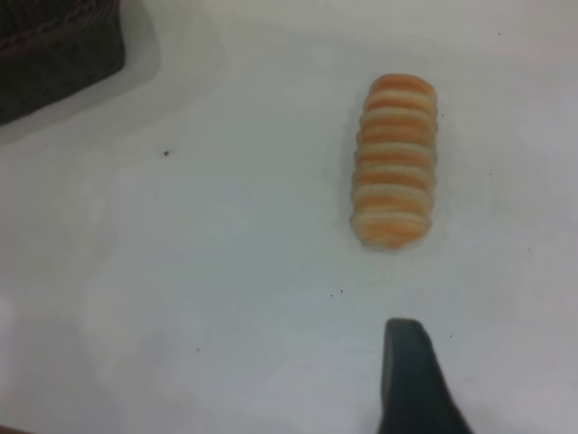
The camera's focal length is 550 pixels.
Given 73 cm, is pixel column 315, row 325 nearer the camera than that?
yes
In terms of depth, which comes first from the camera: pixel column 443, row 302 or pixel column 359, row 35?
pixel column 443, row 302
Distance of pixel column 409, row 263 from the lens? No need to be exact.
about 44 cm
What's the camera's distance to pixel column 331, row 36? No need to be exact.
about 52 cm
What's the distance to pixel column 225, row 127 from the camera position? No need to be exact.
about 49 cm
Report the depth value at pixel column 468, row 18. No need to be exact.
about 51 cm
